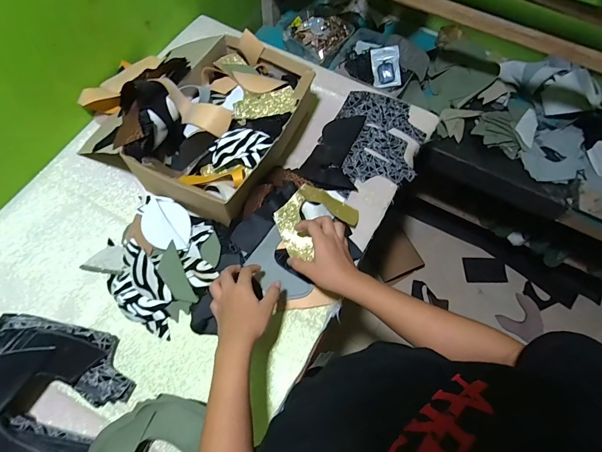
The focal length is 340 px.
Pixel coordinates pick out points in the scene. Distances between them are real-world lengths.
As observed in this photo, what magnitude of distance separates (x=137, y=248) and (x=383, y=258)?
103.2 cm

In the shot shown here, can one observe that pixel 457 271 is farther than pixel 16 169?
Yes

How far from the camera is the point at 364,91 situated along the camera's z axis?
28.22 inches

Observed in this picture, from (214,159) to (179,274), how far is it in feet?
0.67

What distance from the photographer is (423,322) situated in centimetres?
41.0

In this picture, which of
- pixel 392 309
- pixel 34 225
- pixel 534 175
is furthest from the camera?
pixel 534 175

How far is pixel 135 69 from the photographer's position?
0.68 m

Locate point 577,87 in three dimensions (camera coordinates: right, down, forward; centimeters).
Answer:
(68.8, -34.3, 83.5)

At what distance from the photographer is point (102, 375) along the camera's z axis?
48.3cm

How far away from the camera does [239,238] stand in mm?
580

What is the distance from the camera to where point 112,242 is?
0.58m

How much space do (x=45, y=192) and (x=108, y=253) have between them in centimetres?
18.5

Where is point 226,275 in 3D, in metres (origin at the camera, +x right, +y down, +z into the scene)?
(-0.109, 0.072, 0.494)

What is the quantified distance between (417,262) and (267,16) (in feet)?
3.33

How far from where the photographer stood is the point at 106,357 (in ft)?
1.64

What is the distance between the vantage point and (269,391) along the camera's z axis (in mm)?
499

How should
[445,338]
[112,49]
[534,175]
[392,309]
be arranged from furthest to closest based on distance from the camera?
[534,175]
[112,49]
[392,309]
[445,338]

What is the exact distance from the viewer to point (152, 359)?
0.52m

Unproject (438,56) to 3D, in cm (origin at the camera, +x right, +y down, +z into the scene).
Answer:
(36.5, -44.9, 89.0)

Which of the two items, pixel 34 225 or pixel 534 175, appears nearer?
pixel 34 225

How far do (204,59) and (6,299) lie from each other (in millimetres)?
521

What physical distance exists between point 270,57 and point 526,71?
0.73 m
